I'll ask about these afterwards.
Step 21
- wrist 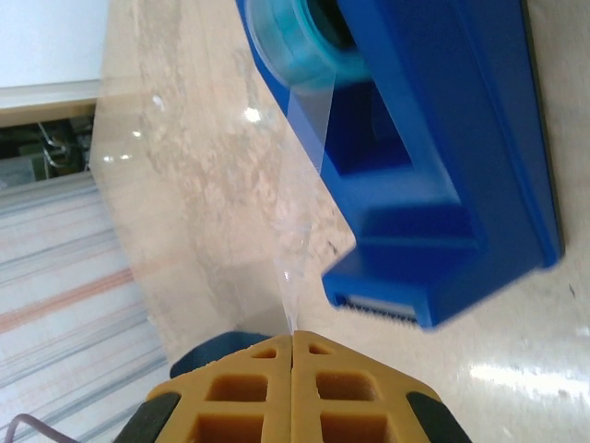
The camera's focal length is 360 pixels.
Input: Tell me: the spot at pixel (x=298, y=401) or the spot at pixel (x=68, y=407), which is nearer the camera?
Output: The spot at pixel (x=298, y=401), it seems.
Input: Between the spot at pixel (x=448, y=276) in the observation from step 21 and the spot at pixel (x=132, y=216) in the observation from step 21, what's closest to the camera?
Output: The spot at pixel (x=448, y=276) in the observation from step 21 is nearer.
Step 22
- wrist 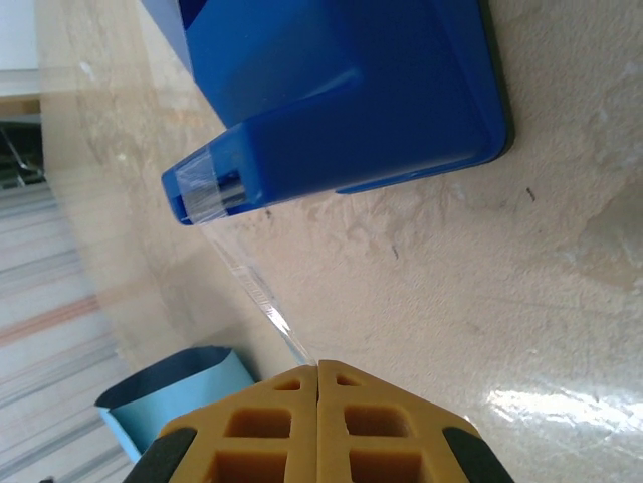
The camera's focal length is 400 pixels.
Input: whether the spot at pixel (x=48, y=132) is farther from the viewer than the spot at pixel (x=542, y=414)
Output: yes
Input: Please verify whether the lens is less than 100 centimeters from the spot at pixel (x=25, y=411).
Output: yes
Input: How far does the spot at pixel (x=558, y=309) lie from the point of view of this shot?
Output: Approximately 10.0 centimeters.
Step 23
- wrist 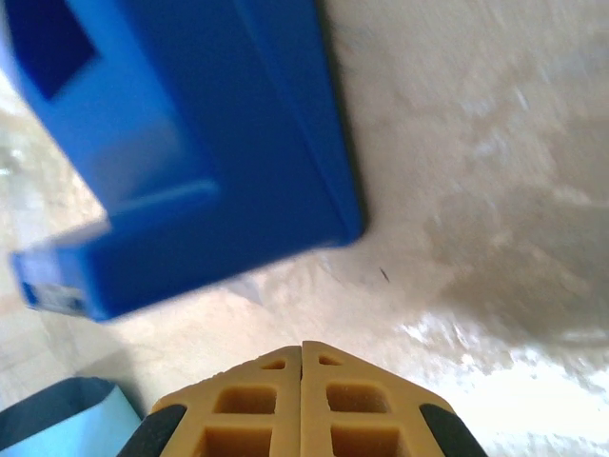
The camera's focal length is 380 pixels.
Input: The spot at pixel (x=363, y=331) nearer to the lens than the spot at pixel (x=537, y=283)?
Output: no
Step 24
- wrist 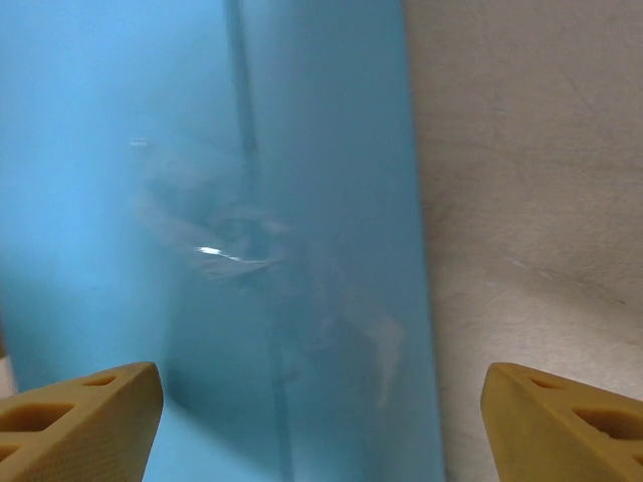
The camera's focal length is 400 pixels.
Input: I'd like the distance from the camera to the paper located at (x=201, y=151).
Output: Looks like 8.6 centimeters.
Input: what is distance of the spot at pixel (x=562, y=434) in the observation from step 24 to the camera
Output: Depth: 6.5 centimeters.
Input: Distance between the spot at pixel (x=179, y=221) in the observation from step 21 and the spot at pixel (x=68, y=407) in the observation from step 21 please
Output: About 62.1 centimeters.
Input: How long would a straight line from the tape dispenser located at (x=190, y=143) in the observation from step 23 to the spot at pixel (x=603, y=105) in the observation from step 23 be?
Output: Straight line: 7.3 centimeters.
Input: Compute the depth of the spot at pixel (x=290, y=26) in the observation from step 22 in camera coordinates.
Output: Roughly 7.1 centimeters.
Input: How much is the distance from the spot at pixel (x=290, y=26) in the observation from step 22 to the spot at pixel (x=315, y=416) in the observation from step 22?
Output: 6.9 centimeters or so.
